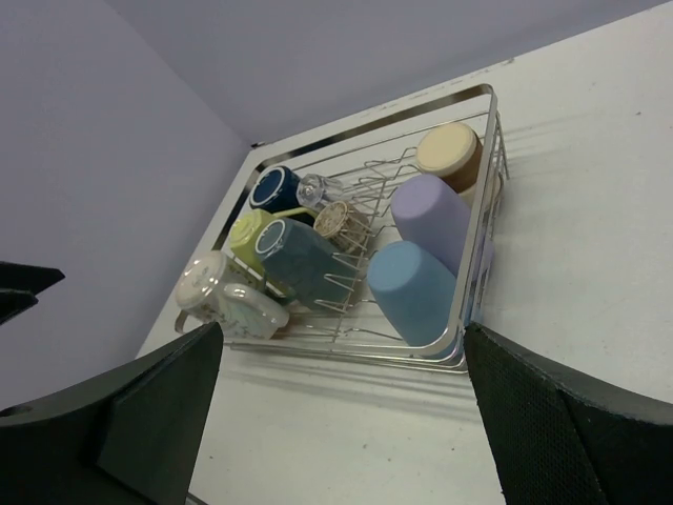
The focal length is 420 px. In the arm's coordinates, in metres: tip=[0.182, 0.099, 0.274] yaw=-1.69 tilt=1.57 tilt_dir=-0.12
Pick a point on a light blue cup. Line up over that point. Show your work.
Light blue cup: pixel (412, 286)
Where the gripper would land: (548, 460)
Offset right in the image ≈ -0.035 m
Offset up in the image ≈ 0.107 m
Image right, in the arm's axes = (cos(yaw), sin(yaw)) = (cos(-1.69), sin(-1.69)) = (-0.119, -0.993)
Image up, in the arm's axes = (-sin(yaw), cos(yaw)) = (0.993, -0.119)
Move = offset right * image right + offset up * image up = -0.035 * (-0.119, -0.993) + 0.107 * (0.993, -0.119) = (0.110, 0.022) m
New position = tip + move = (0.182, 0.099) + (0.110, 0.022) = (0.292, 0.121) m
Distance to move = sqrt(0.110^2 + 0.022^2) = 0.112 m
Lined up before moving (within 0.02 m)? 0.112 >= 0.02, so no
